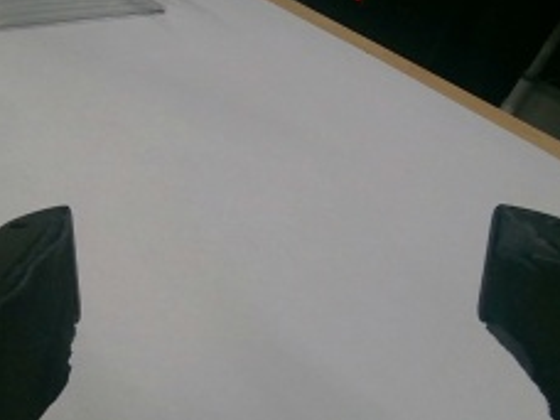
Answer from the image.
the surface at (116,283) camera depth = 19.1 cm
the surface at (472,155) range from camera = 37.0 cm
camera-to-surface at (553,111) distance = 157.7 cm
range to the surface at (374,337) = 21.3 cm
